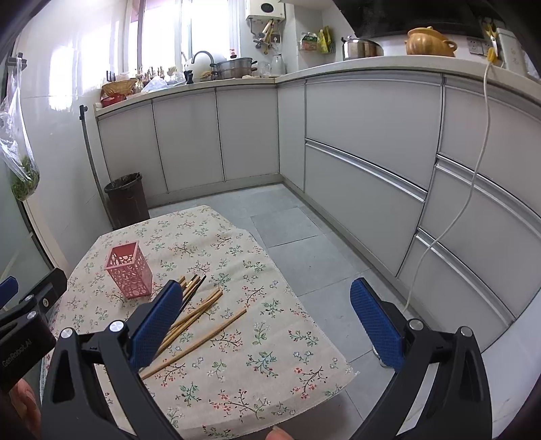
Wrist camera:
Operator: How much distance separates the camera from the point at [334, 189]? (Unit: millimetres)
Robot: 898 mm
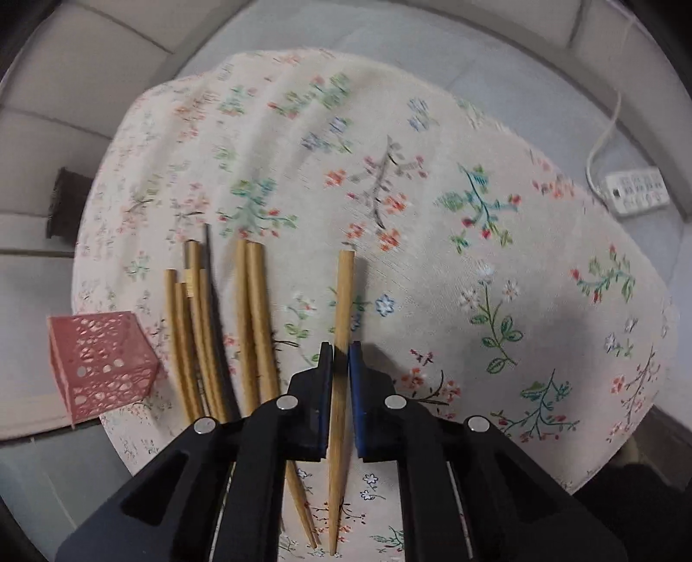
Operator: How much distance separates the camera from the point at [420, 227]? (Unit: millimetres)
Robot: 120 mm
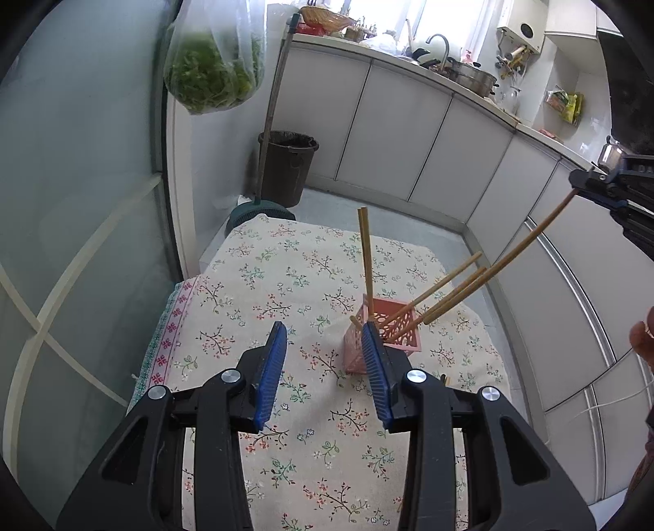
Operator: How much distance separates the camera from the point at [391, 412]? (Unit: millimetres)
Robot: 64 mm
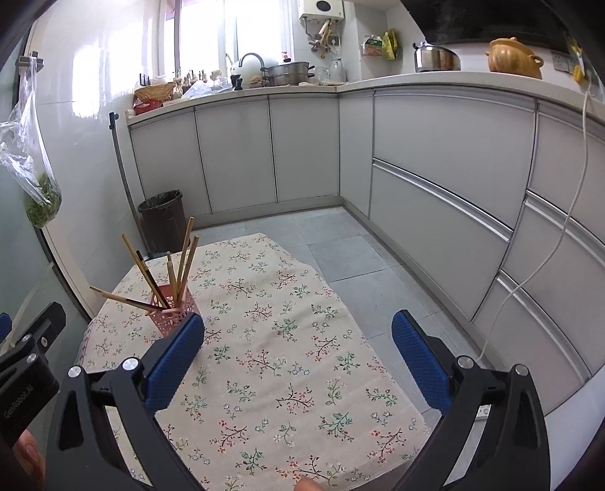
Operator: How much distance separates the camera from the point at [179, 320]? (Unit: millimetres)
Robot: 351 mm
